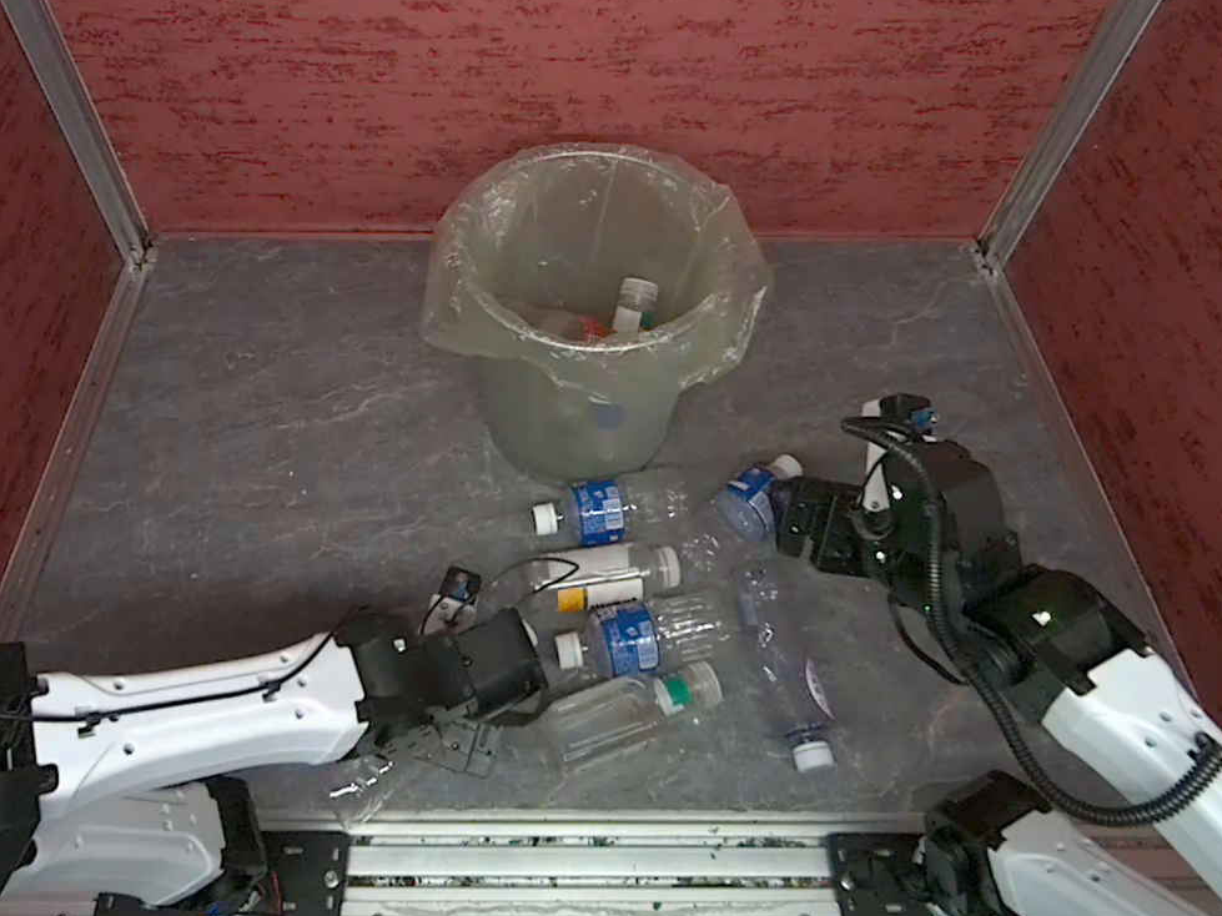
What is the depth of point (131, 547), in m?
0.959
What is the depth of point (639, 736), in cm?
78.9
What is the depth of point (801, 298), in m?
1.178
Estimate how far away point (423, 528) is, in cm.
96.7
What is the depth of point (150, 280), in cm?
122.1
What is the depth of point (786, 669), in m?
0.880
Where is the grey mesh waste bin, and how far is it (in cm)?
(589, 288), 102.1 cm
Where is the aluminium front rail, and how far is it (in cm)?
(412, 877), 77.7 cm
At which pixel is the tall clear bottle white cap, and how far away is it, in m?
(795, 657), 0.885 m
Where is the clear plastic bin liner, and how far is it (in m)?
(607, 275), 1.010 m
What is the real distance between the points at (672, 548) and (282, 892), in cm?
45.8
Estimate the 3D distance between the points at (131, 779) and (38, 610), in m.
0.540
